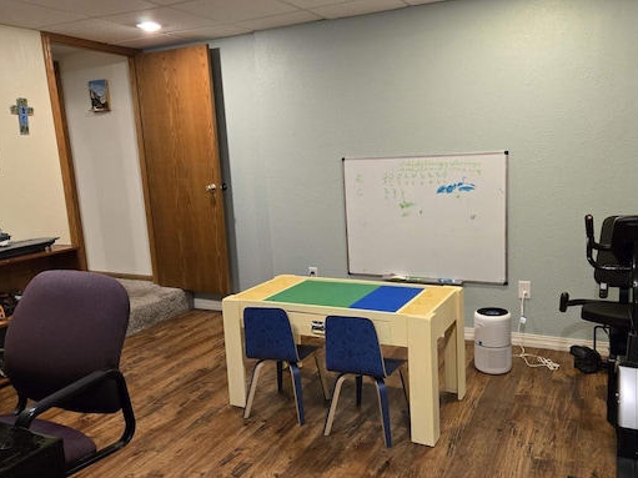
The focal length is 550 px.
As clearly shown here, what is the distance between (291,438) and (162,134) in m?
3.06

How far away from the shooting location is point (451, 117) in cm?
371

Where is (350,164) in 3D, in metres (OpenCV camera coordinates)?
(0.24, -0.57, 4.14)

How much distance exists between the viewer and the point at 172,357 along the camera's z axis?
3.92 meters

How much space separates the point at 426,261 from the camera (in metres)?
3.95

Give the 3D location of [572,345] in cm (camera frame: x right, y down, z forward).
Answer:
(168, 70, 354)

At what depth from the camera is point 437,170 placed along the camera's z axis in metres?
3.80

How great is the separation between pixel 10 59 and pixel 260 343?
2798 millimetres

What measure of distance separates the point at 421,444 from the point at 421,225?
1758 mm

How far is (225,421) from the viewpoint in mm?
2921

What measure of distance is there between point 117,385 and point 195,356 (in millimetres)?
2127

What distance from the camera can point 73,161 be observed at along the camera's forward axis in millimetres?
5533

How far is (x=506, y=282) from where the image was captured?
12.1 ft

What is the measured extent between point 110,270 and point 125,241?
385 millimetres

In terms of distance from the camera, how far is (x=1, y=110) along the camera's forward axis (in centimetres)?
386

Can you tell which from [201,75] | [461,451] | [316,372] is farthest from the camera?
[201,75]

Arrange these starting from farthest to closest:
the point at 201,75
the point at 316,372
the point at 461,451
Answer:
the point at 201,75 → the point at 316,372 → the point at 461,451

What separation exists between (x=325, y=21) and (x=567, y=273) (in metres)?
2.47

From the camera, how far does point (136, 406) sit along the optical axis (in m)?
3.20

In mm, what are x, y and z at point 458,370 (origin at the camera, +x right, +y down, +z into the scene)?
(765, 717, 2945)

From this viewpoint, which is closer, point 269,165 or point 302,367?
point 302,367

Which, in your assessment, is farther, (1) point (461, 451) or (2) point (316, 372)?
(2) point (316, 372)

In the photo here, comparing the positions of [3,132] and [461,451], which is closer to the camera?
[461,451]
